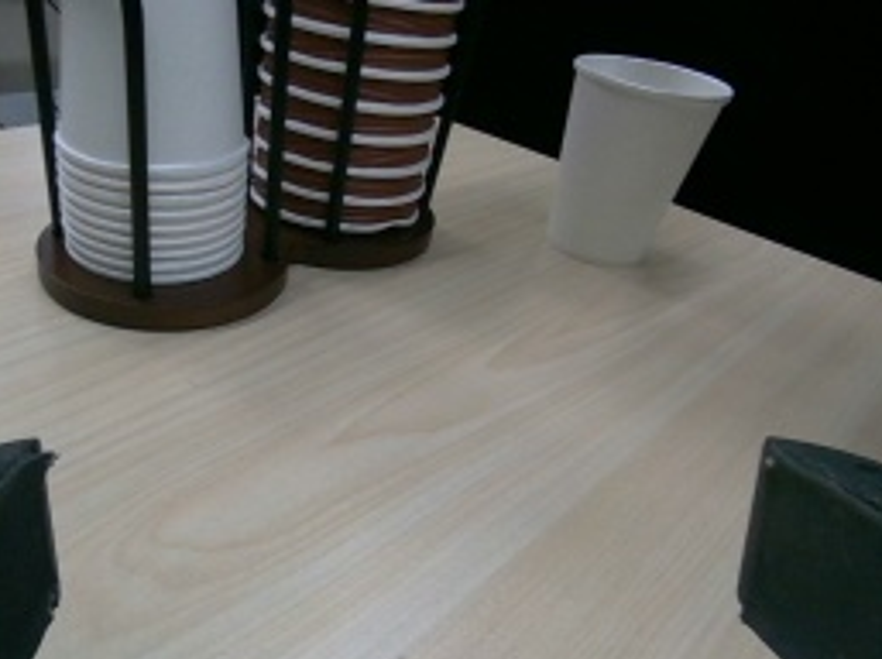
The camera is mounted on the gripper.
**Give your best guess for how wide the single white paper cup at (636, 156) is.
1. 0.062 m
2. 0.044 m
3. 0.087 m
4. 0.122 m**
1. 0.062 m

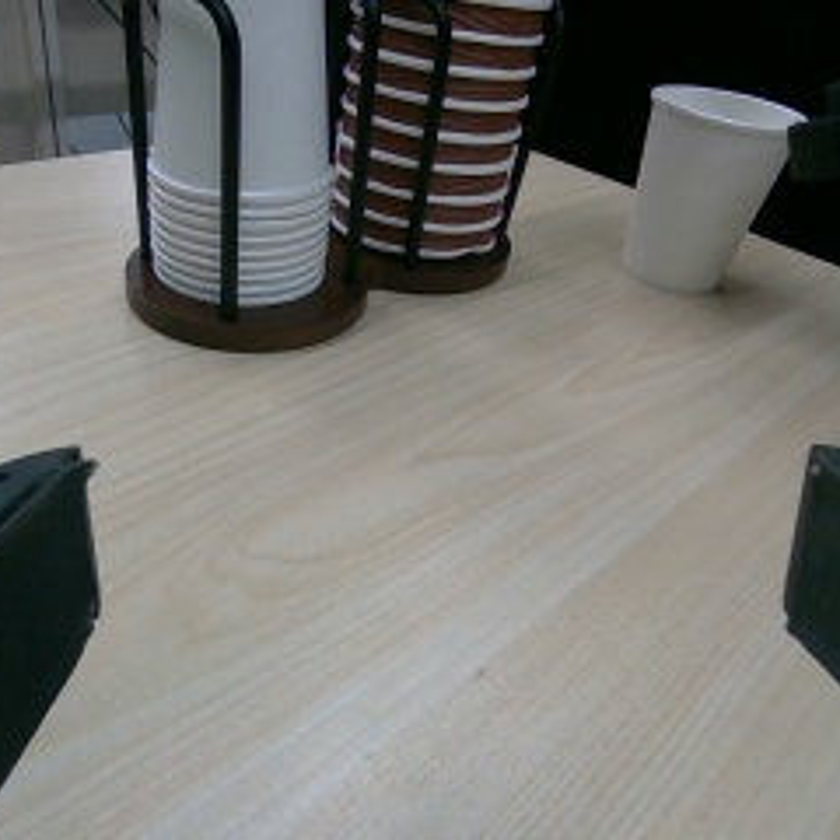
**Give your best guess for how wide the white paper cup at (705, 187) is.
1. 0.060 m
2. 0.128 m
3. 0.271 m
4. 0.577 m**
1. 0.060 m

